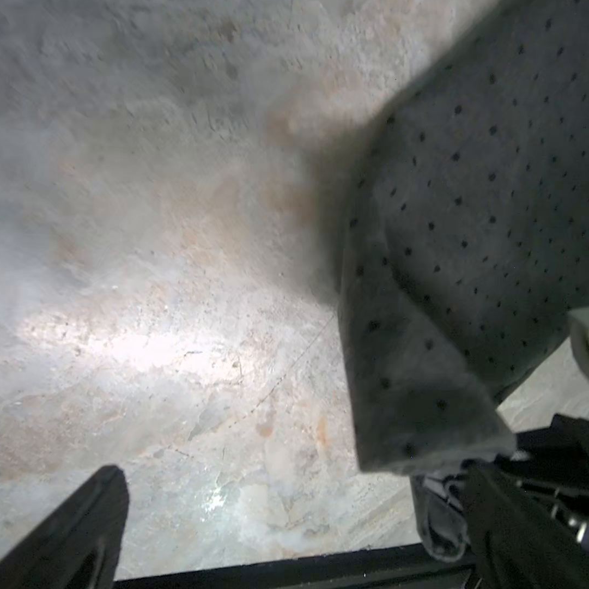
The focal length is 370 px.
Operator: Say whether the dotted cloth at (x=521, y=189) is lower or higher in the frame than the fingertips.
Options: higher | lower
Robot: higher
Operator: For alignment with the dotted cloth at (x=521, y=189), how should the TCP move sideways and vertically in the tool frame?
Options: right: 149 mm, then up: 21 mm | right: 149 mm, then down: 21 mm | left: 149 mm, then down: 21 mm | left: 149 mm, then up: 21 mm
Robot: right: 149 mm, then up: 21 mm
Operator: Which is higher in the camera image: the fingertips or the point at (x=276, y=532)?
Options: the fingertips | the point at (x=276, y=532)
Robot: the fingertips
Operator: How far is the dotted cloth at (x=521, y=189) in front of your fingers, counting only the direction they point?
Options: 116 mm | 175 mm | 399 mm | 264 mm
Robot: 175 mm
